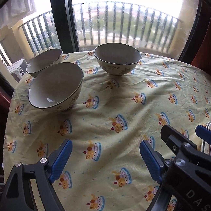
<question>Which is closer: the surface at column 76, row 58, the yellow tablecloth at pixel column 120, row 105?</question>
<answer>The yellow tablecloth at pixel column 120, row 105</answer>
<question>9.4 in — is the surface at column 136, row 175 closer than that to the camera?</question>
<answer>Yep</answer>
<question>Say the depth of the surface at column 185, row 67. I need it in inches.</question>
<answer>14.0 in</answer>
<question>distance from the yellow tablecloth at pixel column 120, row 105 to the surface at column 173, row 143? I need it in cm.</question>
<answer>16.5 cm</answer>
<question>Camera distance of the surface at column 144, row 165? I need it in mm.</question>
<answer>164 mm</answer>
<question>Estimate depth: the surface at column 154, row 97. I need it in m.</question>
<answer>0.248 m</answer>
